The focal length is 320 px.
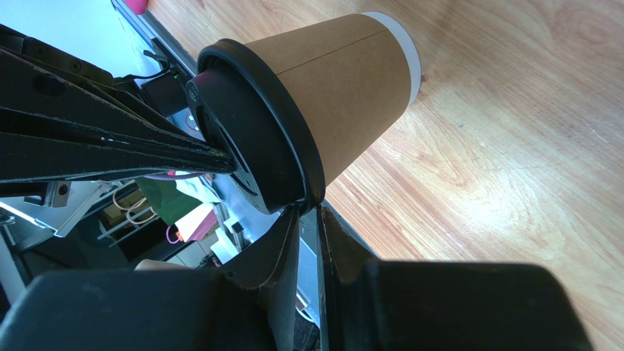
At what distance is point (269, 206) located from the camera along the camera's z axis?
0.439 feet

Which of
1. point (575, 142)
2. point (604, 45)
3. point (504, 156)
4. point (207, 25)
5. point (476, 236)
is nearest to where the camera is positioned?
point (604, 45)

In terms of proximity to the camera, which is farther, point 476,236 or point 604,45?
point 476,236

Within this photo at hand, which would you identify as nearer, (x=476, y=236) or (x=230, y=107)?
(x=230, y=107)

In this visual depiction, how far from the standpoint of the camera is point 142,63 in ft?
2.44

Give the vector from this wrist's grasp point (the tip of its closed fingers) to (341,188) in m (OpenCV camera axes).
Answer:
(0.034, -0.003, 0.165)

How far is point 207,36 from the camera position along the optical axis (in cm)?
36.4

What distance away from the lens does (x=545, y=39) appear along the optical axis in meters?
0.12

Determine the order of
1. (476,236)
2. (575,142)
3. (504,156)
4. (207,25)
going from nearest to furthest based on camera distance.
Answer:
(575,142) → (504,156) → (476,236) → (207,25)

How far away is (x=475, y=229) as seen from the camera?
19.9cm

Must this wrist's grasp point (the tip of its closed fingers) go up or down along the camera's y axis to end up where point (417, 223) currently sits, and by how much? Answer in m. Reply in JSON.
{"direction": "down", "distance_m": 0.021}

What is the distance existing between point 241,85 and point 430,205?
0.16 metres

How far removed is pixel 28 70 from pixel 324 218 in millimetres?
117

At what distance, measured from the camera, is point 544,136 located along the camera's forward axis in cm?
13.6

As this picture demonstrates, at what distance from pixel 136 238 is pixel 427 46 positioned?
547.4 cm

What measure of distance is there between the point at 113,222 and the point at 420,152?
5.25 meters

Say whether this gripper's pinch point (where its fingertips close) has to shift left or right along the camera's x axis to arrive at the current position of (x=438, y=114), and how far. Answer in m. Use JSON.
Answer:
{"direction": "right", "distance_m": 0.073}

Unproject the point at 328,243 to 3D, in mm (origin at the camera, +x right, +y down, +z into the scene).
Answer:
(6, 21, 93)

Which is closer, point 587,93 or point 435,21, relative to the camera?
point 587,93

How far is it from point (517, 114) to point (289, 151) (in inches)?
4.10

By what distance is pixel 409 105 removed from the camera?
18.3cm

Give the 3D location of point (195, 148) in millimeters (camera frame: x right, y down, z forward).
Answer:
(-54, -12, 151)

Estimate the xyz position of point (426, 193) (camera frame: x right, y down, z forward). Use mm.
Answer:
(82, 13, 217)

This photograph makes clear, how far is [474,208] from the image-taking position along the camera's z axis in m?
0.19

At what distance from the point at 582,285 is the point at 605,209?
0.05 m

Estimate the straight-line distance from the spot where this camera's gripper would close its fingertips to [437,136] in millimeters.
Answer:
92

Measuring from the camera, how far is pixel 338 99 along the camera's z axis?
0.432ft
